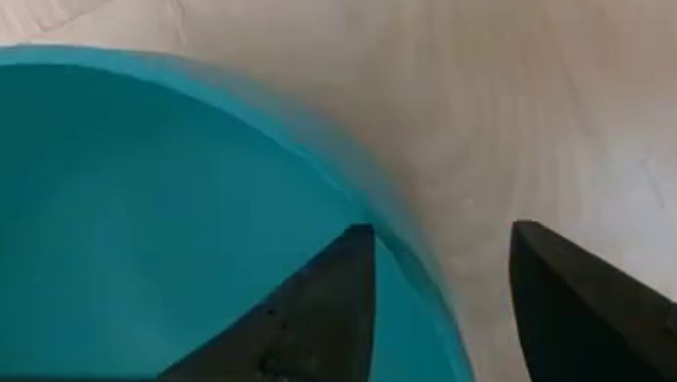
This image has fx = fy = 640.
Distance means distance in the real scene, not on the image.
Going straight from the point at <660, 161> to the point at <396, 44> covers 0.08 metres.
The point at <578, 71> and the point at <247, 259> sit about 0.11 metres from each other.
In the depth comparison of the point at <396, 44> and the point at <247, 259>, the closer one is the point at <396, 44>.
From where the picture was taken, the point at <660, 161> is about 0.17 metres away.
